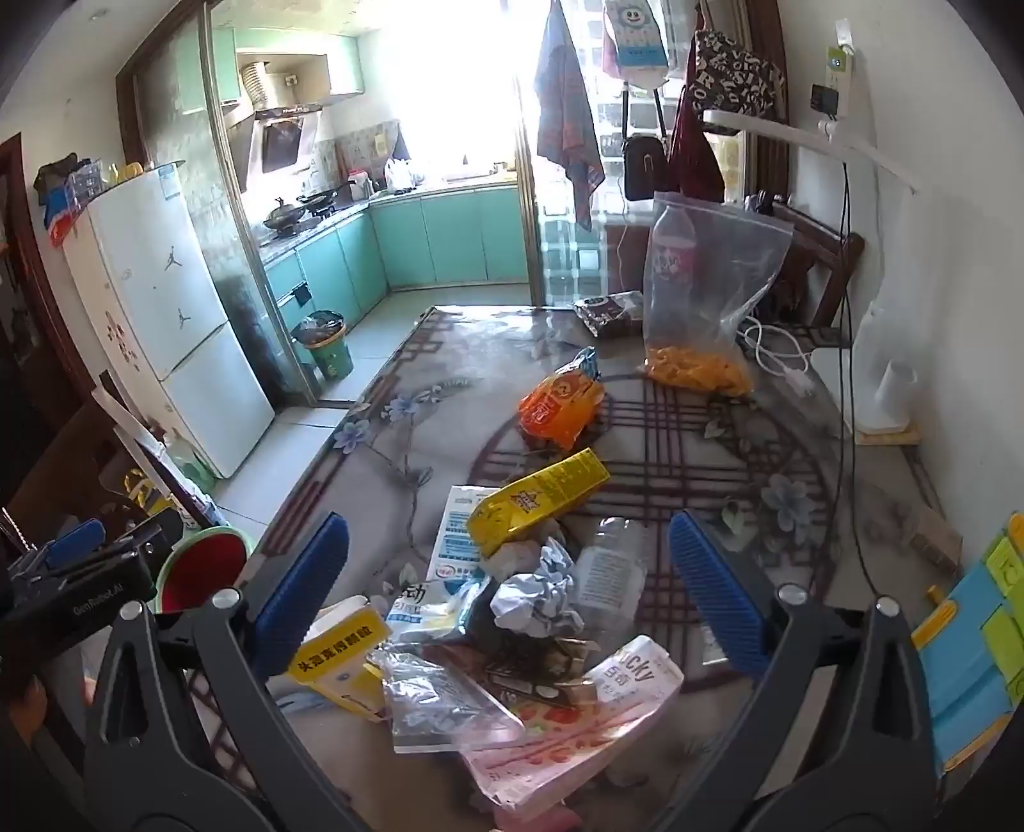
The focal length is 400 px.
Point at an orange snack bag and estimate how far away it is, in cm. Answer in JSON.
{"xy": [563, 402], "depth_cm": 46.2}
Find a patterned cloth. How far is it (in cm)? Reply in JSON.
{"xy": [567, 139], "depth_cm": 85.6}
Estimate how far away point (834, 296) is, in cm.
56.5
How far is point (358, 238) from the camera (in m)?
2.486
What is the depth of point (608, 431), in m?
0.478
